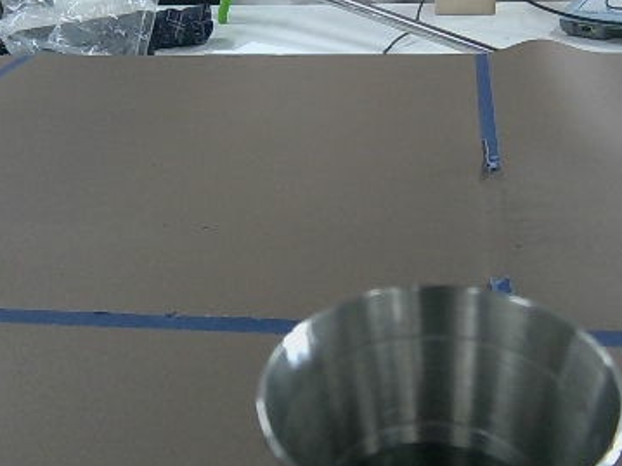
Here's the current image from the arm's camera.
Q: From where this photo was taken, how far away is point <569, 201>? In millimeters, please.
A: The camera is separated from point <569, 201> by 409 millimeters.
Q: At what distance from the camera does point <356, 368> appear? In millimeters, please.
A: Point <356, 368> has a depth from the camera of 129 millimeters.
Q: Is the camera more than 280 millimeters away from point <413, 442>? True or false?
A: False
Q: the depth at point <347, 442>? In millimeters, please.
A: Point <347, 442> appears at a camera distance of 130 millimeters.
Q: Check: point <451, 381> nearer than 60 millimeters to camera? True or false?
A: False
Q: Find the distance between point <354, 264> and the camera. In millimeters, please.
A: Point <354, 264> appears at a camera distance of 367 millimeters.
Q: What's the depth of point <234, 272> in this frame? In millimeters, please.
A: From where the picture was taken, point <234, 272> is about 369 millimeters away.
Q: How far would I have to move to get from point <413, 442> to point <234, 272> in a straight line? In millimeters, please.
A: Taking depth into account, point <413, 442> and point <234, 272> are 241 millimeters apart.
